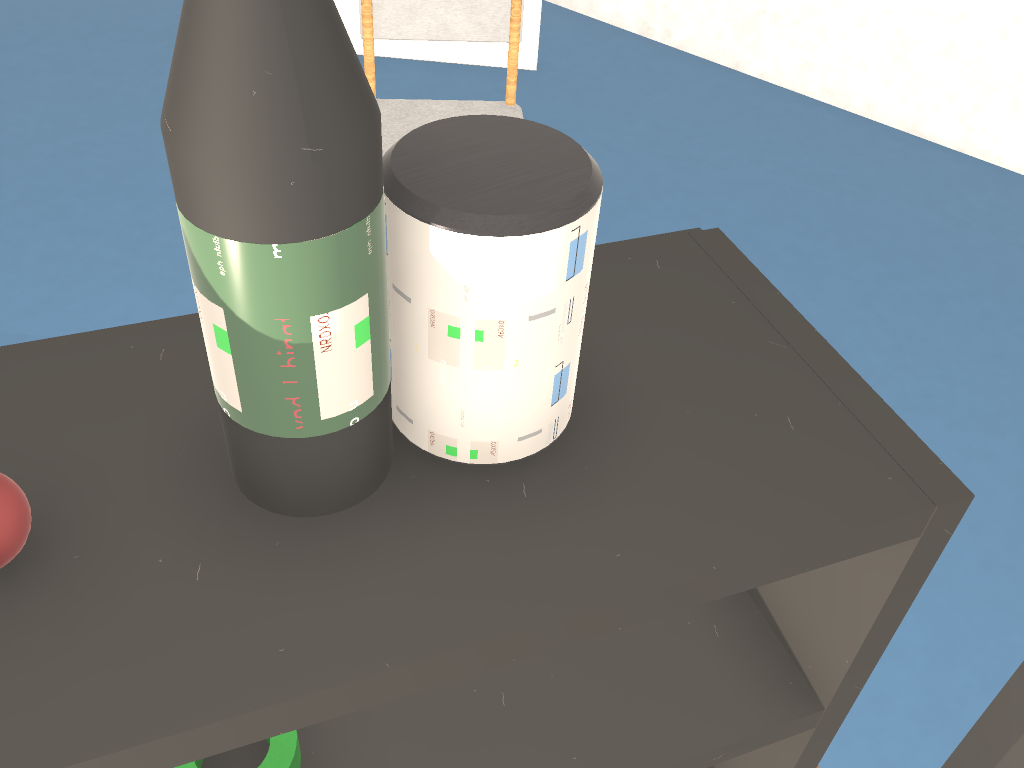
* **the can at 487,283 ↔ the surface at 253,225 distance (cm):** 7.6
* **the can at 487,283 z distance from camera (cm):** 29.6
* **viewer distance to the surface at 784,50 (cm):** 380.0
* **direct distance the surface at 97,550–the surface at 784,50 (cm):** 395.2
* **camera distance difference the surface at 139,5 vs the surface at 222,140 (cm):** 388.2
